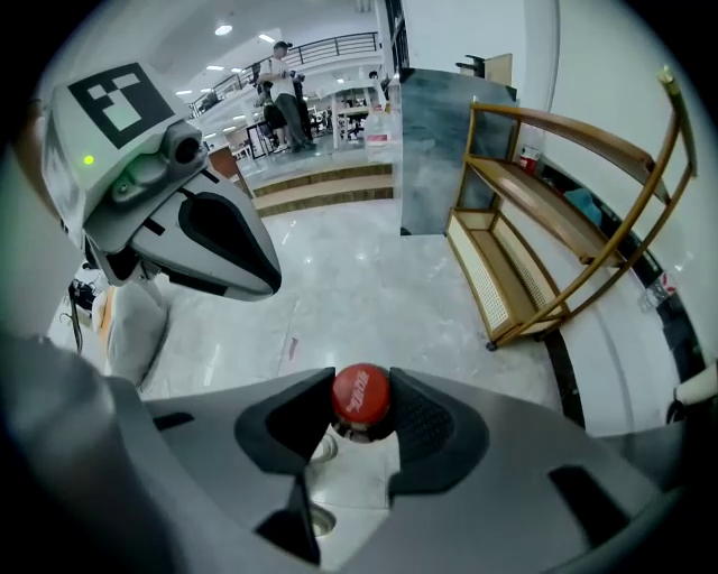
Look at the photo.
Pixel [306, 227] has a depth from the camera of 1188 millimeters.
Pixel [368, 334] has a depth from the camera of 637 millimeters.
Pixel [330, 188] has a depth from the camera of 1375 millimeters.
Pixel [356, 413] has a depth from the camera of 73 millimeters.
Pixel [305, 275] has a depth from the camera of 872 millimeters.
Pixel [472, 215] has a depth from the camera of 795 millimeters.
The real-world distance between pixel [472, 215] and pixel [368, 334] is approximately 836 millimeters.
Pixel [338, 259] sits 917 millimeters from the camera.
